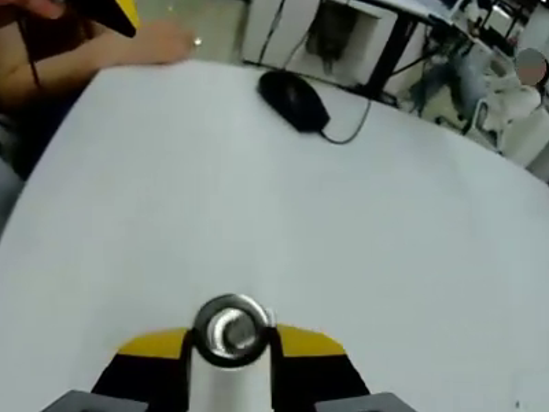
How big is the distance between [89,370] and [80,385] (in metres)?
0.01

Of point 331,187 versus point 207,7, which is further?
point 207,7

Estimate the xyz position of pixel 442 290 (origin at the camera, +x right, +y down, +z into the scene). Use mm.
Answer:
(187, 90, 271)

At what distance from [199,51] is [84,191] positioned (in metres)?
2.13

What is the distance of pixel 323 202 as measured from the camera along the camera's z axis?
290 mm

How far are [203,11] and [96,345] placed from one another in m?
3.23

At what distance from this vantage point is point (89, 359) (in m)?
0.15

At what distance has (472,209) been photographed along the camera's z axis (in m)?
0.37

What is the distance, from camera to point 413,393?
200mm

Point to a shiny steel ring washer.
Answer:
(229, 330)

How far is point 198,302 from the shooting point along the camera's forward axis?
0.660 ft

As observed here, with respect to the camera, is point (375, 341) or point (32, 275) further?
point (375, 341)

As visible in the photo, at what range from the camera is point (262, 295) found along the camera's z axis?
0.718 ft

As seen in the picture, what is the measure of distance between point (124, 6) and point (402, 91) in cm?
219.2

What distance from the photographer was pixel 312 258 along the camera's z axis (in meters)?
0.25

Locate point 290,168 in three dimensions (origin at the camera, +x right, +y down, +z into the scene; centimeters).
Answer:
(1.7, -3.9, 30.4)

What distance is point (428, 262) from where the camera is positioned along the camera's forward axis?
0.940 ft

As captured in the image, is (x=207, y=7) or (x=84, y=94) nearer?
(x=84, y=94)
